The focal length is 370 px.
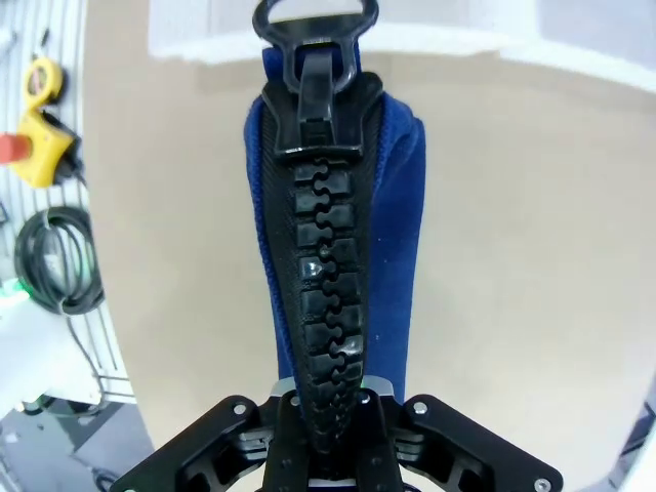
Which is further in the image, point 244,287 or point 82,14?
point 82,14

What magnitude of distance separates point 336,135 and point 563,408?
39.5 centimetres

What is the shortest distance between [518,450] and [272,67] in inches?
4.84

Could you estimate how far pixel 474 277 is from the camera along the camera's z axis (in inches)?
11.01

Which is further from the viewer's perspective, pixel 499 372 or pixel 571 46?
pixel 499 372

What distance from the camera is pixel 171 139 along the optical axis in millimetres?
255

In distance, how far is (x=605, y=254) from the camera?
0.272 meters

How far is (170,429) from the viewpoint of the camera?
331 mm

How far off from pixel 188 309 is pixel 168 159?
0.122 m

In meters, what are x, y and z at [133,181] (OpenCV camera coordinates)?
(-0.155, -0.056, 0.265)

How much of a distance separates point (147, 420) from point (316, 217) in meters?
0.361

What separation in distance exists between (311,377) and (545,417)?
14.39 inches

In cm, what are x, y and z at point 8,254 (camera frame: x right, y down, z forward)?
(-48.7, 0.3, 41.6)

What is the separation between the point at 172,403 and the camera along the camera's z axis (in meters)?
0.321

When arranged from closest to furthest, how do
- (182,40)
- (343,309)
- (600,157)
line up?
(343,309) < (182,40) < (600,157)

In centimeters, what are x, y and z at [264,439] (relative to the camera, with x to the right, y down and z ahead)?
(-1.9, 5.4, 9.8)

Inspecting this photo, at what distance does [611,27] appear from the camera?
0.214 meters

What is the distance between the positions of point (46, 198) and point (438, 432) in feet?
1.741

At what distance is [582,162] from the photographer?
0.251 m

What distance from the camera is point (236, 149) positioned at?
25.6cm

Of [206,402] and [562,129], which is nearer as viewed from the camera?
[562,129]

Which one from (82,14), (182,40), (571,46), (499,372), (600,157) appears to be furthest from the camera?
(82,14)

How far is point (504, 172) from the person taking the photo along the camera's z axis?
256 mm
